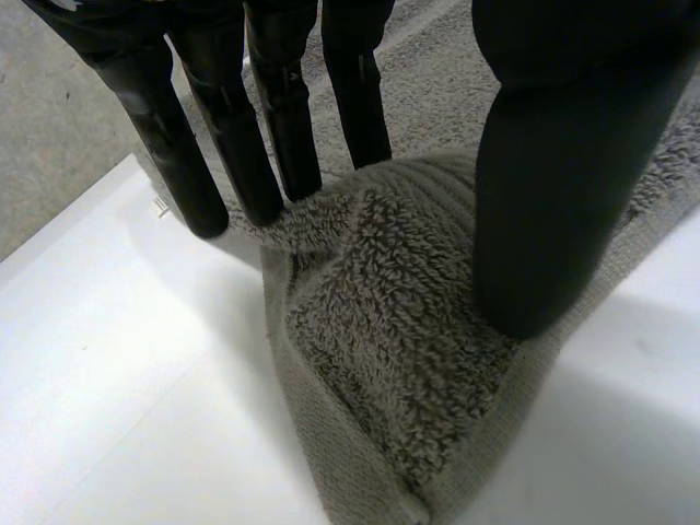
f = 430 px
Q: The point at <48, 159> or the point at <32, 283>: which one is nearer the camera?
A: The point at <32, 283> is the nearer one.
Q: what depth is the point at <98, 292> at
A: It's about 35.4cm away.
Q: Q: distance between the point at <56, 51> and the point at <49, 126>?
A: Roughly 9.3cm.
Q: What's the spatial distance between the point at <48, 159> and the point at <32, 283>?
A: Just about 23.0cm.
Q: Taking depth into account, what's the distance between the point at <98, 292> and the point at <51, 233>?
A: I get 23.2cm.
